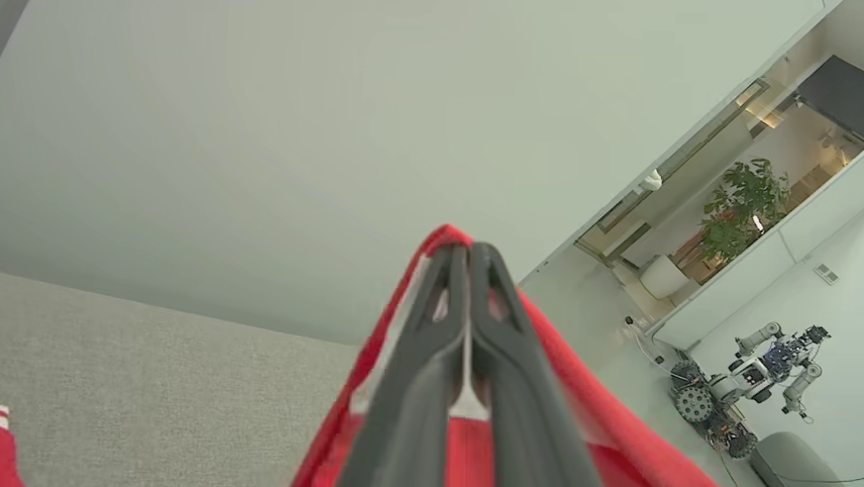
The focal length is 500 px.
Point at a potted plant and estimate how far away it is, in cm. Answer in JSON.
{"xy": [752, 195], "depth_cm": 381.3}
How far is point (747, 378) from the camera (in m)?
2.679
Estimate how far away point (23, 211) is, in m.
0.603
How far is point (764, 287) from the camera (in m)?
3.227
